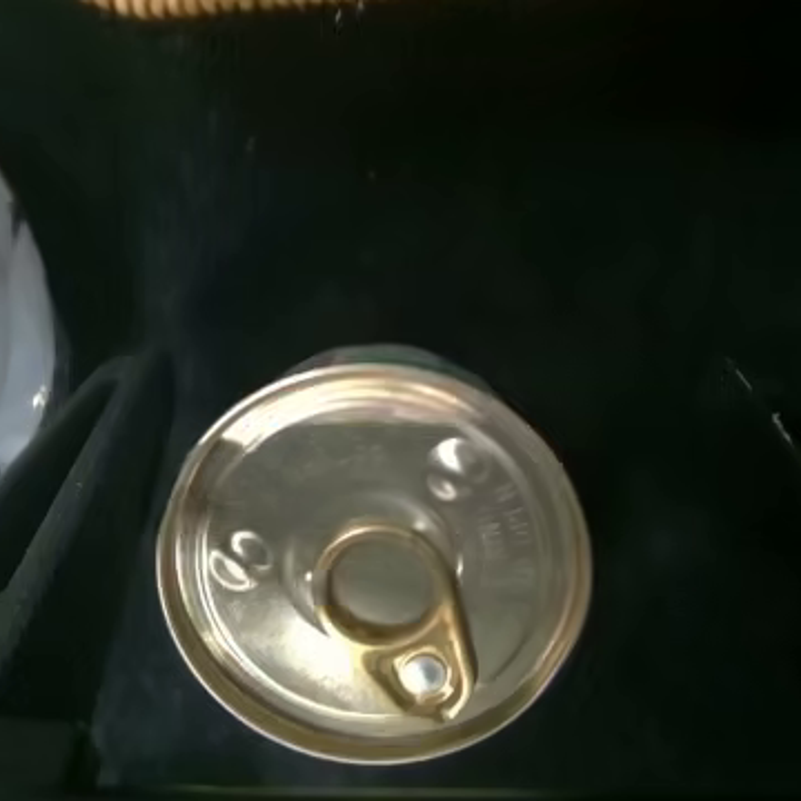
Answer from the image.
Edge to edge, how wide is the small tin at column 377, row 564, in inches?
2.6 in
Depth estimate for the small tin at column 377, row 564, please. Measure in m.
0.111 m
